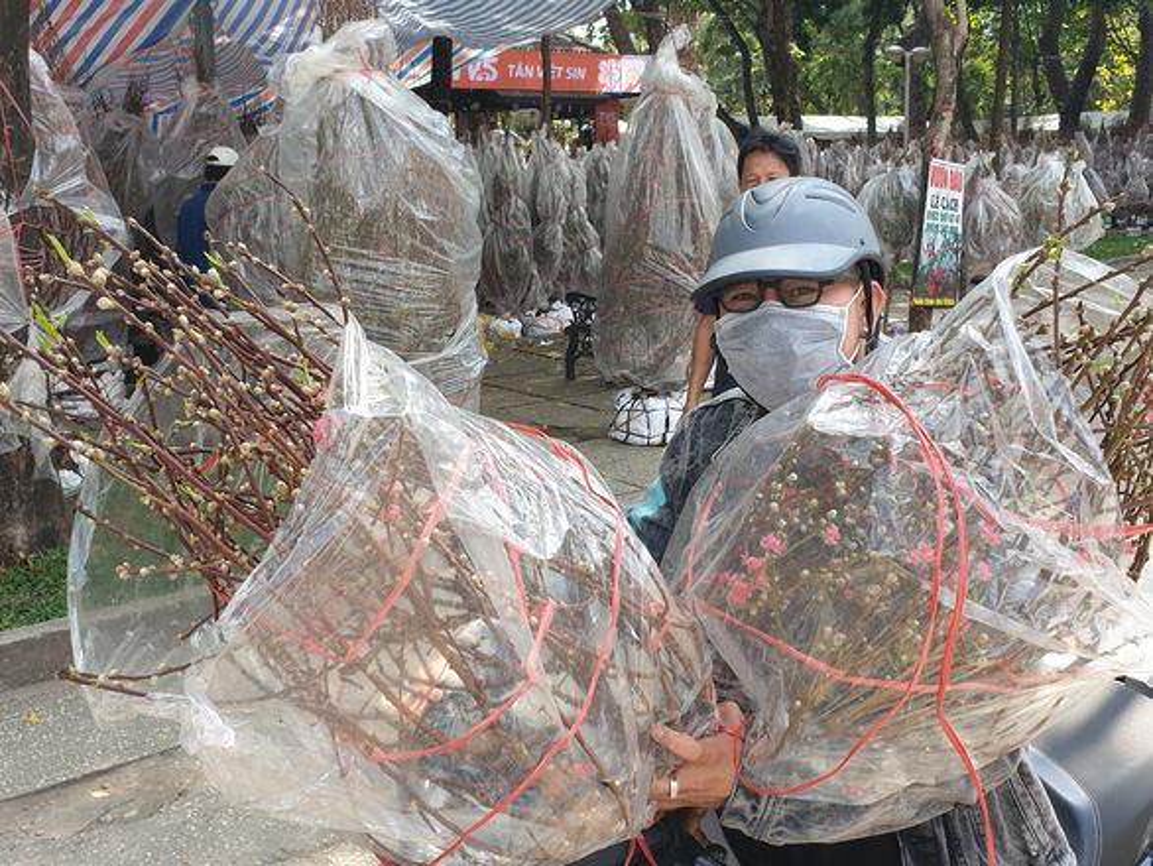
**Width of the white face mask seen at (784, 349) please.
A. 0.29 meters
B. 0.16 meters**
B.

